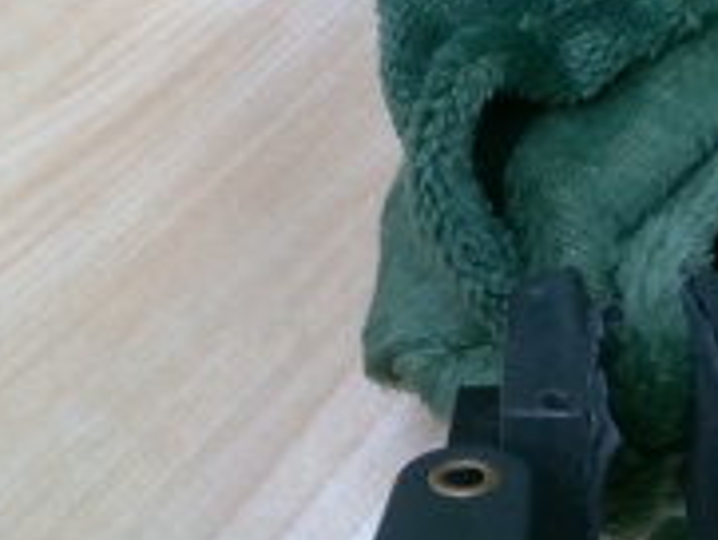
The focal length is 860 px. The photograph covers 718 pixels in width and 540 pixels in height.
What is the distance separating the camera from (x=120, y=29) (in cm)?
22.3

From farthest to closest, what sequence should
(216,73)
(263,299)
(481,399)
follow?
(216,73)
(263,299)
(481,399)

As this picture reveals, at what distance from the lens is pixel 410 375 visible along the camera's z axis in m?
0.111

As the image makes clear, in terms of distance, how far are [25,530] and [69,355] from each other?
0.114ft

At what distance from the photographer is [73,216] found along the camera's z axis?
0.669ft

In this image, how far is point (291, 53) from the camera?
208 mm

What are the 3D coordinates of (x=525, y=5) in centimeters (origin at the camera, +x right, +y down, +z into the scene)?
(2.0, -3.1, 10.0)

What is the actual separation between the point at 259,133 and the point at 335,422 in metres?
0.070

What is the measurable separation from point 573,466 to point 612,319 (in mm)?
23

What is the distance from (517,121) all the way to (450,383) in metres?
0.033

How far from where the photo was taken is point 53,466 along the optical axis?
0.595ft

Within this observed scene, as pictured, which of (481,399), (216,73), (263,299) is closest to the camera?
(481,399)

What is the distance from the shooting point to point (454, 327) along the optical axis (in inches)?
4.22

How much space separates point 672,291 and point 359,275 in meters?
0.098

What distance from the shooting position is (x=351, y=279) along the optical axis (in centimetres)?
18.2

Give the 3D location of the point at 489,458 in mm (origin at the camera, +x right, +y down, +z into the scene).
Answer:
(11, 16, 72)

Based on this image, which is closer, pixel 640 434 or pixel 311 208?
pixel 640 434

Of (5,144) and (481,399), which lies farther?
(5,144)

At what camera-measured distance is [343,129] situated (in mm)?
197

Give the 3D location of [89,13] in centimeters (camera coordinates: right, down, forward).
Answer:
(-6.3, -6.2, 22.7)

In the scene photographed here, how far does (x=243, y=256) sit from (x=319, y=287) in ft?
0.060

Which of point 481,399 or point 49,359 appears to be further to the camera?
point 49,359

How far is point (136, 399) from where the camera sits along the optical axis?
0.183m
